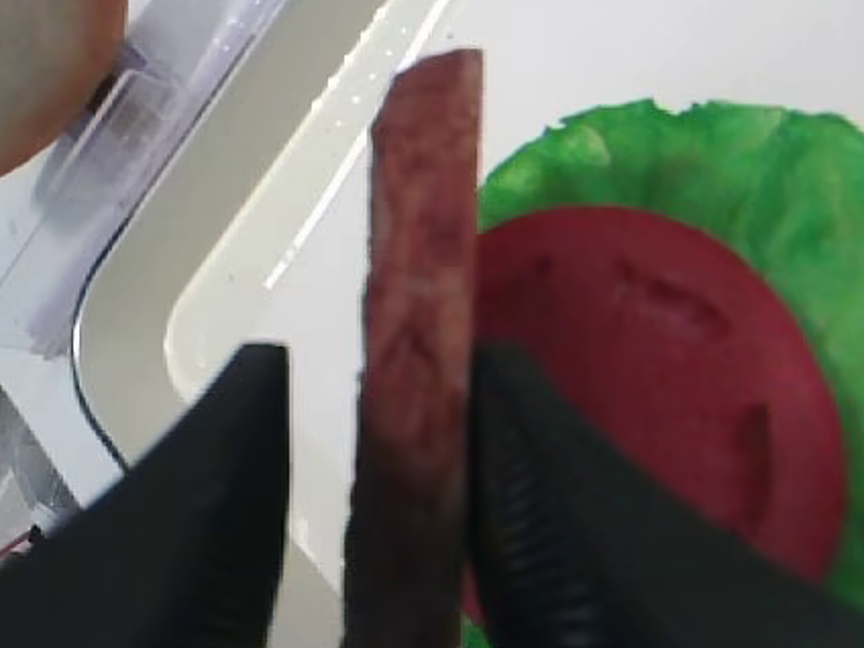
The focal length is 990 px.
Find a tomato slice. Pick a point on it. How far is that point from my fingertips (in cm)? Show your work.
Where the fingertips would meet: pixel (374, 406), depth ≈ 12.2 cm
Tomato slice: pixel (646, 320), depth ≈ 17.4 cm
Forward = object depth - fingertip depth = 17.4 - 12.2 = 5.2 cm
Right of the fingertips ≈ 4.7 cm
Down from the fingertips ≈ -0.4 cm
Straight-line distance = sqrt(forward^2 + right^2 + down^2) = sqrt(5.2^2 + 4.7^2 + (-0.4)^2) = 7.0 cm
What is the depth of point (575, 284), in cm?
18.2
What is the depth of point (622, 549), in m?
0.07
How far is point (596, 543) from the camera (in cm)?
7.5
